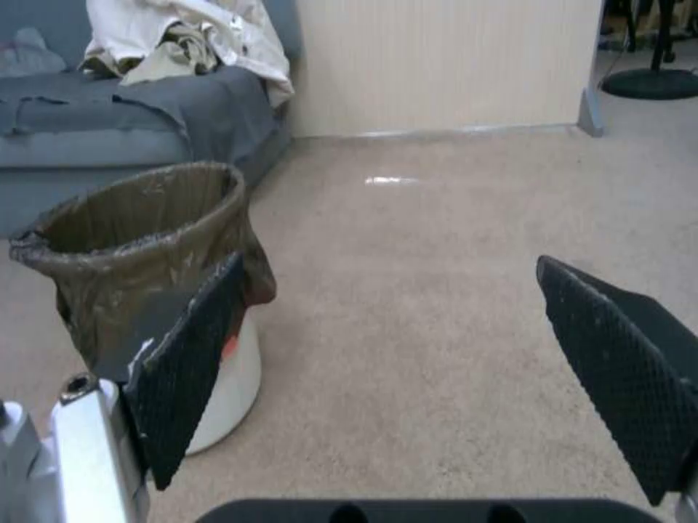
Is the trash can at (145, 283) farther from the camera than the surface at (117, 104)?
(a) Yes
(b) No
(b)
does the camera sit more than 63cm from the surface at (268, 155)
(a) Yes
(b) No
(a)
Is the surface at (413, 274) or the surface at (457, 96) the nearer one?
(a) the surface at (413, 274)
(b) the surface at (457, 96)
(a)
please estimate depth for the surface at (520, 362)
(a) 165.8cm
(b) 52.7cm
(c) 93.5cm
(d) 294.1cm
(b)
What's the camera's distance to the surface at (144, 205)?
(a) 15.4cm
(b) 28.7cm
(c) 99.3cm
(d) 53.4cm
(d)
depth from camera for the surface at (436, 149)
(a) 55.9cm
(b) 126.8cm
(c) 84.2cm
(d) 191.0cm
(b)
